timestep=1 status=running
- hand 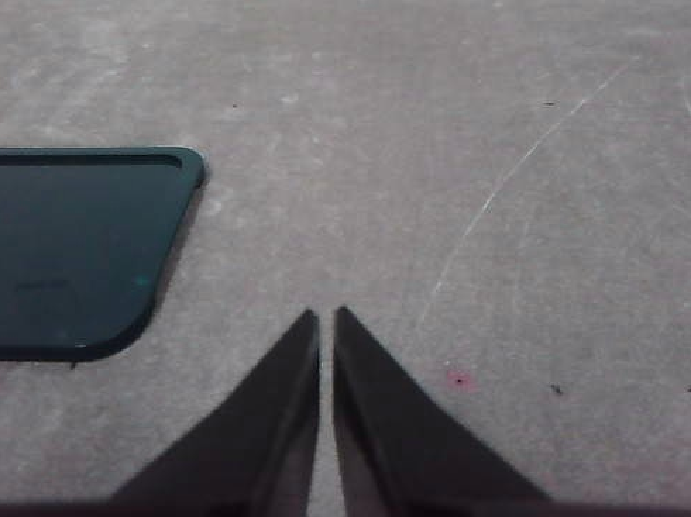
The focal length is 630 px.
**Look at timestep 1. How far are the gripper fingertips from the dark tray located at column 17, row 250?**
25.3 cm

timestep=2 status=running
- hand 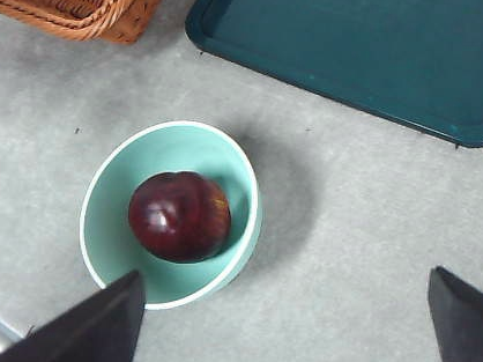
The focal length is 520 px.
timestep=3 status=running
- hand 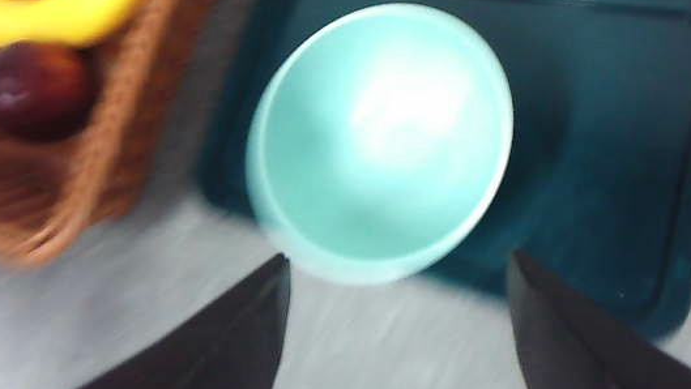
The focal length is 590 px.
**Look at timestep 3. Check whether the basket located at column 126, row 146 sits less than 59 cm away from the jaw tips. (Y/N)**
Y

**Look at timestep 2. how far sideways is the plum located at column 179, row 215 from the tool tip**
left 6.6 cm

